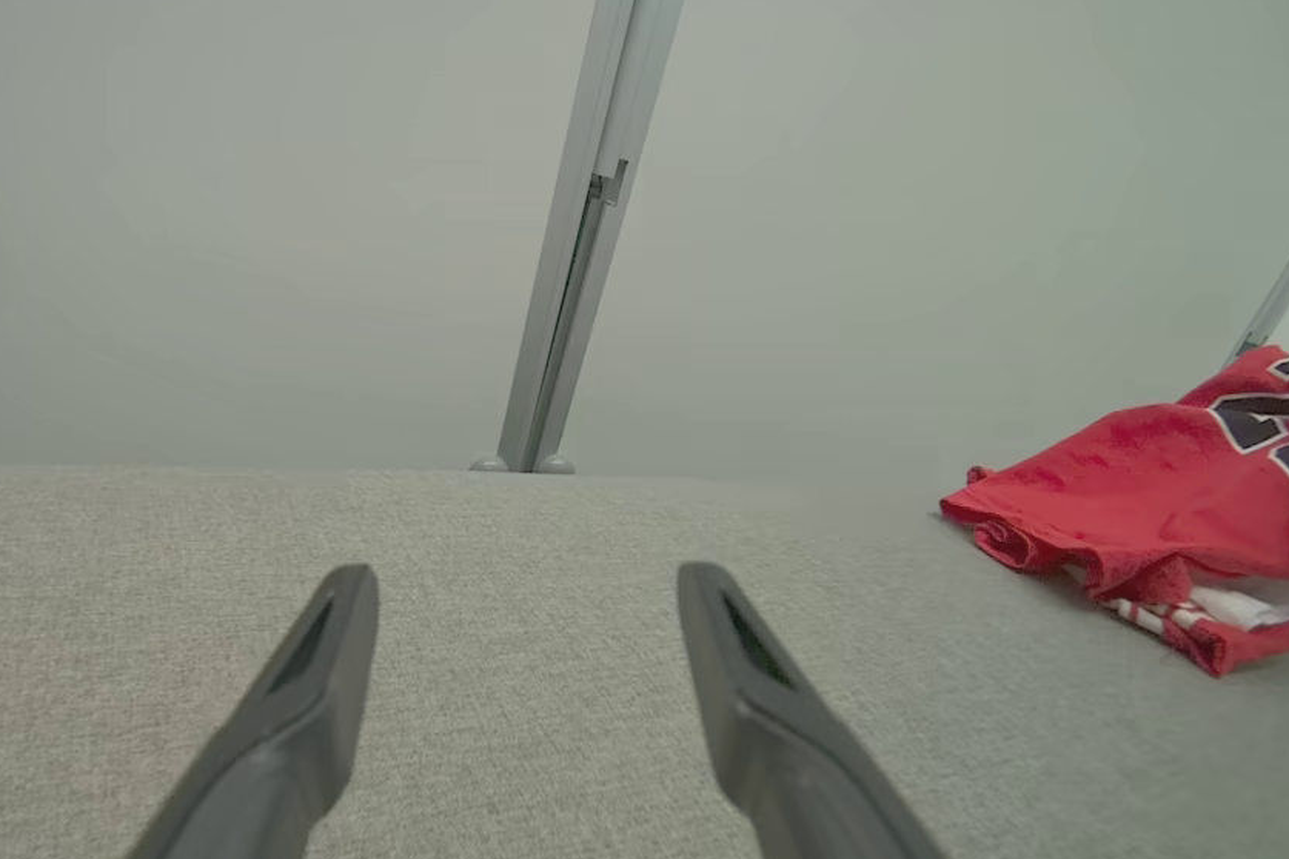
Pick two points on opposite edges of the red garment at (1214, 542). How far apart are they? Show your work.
Physical span ≈ 13.5 cm
Edge pixels: (1156, 405), (1263, 656)
Span in pixels = √((1263 - 1156)² + (656 - 405)²) = 273 px
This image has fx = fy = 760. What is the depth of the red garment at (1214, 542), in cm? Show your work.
Depth = focal length × physical span / span in pixels = 760 × 13.5 / 273 = 37.6 cm
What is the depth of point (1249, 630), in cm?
34.0
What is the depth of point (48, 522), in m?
0.249
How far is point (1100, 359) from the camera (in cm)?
92.3
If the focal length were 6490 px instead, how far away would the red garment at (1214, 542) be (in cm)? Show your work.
Depth = focal length × physical span / span in pixels = 6490 × 13.5 / 273 = 320.9 cm
